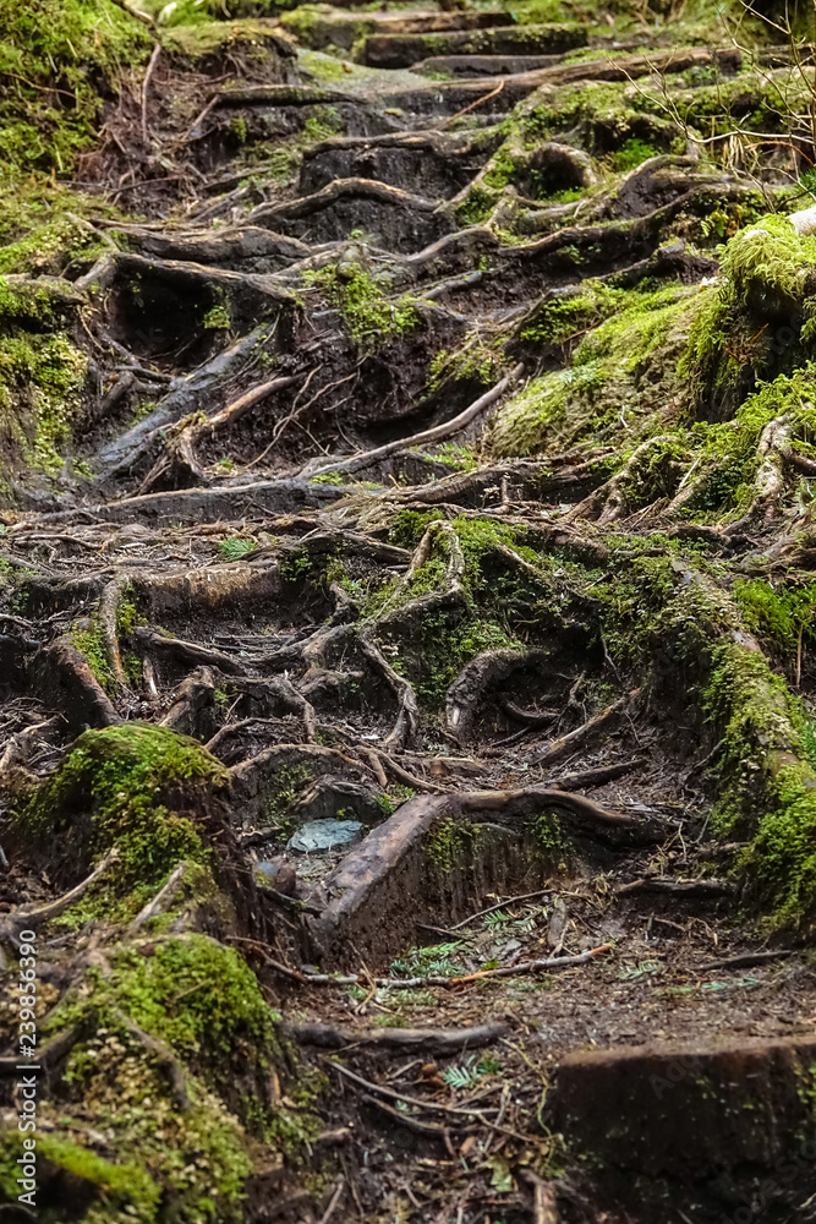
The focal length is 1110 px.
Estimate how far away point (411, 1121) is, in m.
3.219
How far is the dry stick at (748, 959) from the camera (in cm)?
381.6
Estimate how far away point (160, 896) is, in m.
3.352
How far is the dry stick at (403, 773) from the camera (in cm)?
489.1
